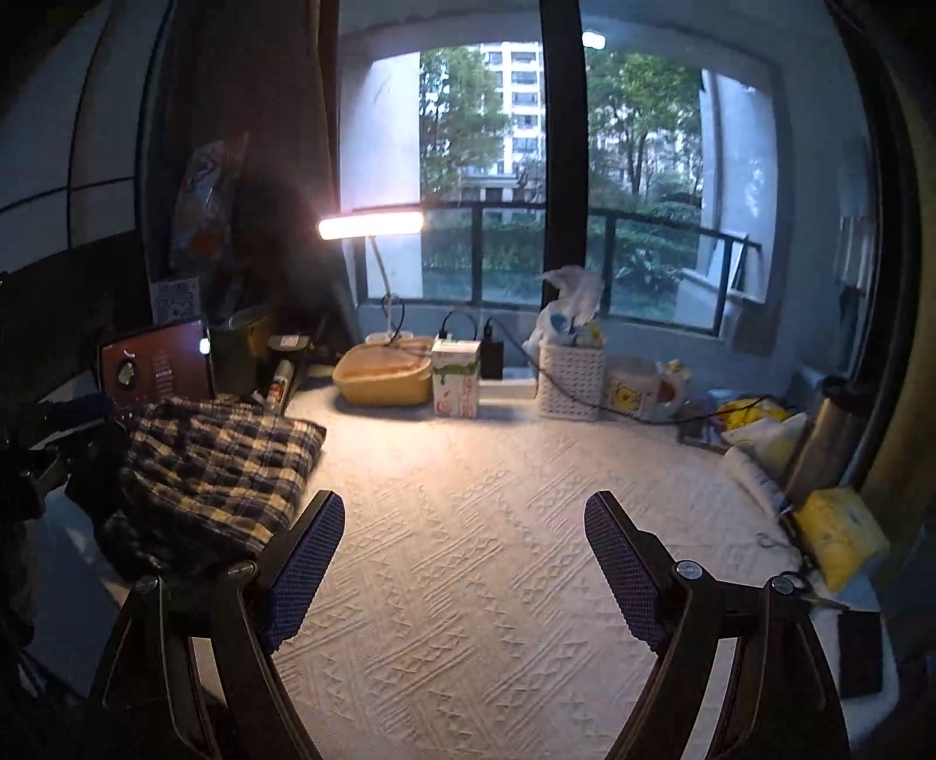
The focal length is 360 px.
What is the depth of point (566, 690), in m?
0.192
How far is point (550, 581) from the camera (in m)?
0.287
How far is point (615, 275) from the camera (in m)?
1.929
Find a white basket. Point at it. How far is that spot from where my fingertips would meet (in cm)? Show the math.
Where the fingertips would meet: pixel (466, 499), depth ≈ 12.9 cm
White basket: pixel (577, 370), depth ≈ 49.8 cm
Ahead = object depth - fingertip depth = 49.8 - 12.9 = 36.9 cm
Right of the fingertips ≈ 16.2 cm
Down from the fingertips ≈ -7.8 cm
Total distance = √(ahead² + right² + down²) = √(36.9² + 16.2² + (-7.8)²) = 41.0 cm
